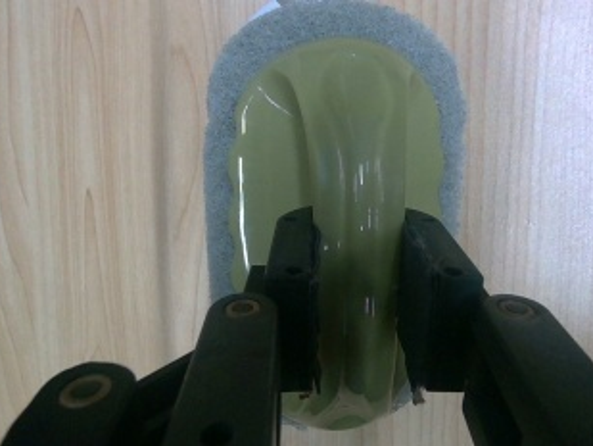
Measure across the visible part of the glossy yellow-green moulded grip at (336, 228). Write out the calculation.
Actual span ≈ 9.7 cm
Edge pixels: (336, 39), (336, 427)
Apparent span = 427 - 39 = 388 px
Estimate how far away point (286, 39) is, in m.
0.118
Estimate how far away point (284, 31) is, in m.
0.118
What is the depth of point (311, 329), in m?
0.078
